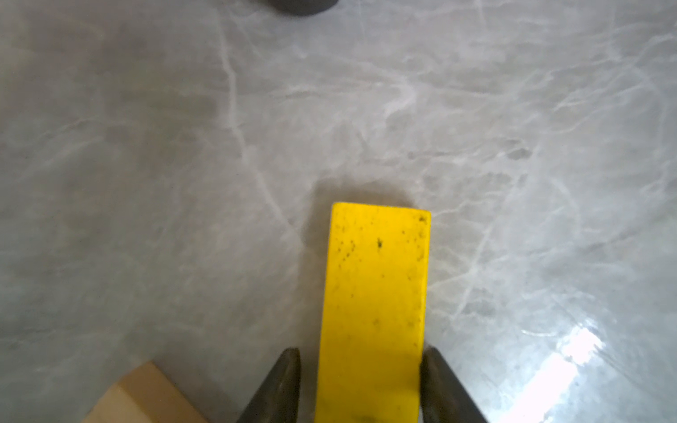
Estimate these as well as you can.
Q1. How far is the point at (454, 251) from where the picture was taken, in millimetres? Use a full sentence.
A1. The distance between the lens and the point at (454, 251) is 99 millimetres.

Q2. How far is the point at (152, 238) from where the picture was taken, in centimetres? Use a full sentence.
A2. From the lens, the point at (152, 238) is about 11 centimetres away.

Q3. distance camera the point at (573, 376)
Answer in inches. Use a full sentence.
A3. The point at (573, 376) sits 4 inches from the camera.

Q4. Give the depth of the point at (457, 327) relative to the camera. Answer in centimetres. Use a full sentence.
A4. From the viewpoint of this photo, the point at (457, 327) is 10 centimetres away.

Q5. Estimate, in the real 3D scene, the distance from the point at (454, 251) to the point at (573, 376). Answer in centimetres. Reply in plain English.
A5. Straight-line distance, the point at (454, 251) to the point at (573, 376): 5 centimetres.

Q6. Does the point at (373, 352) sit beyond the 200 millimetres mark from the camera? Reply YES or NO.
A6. NO

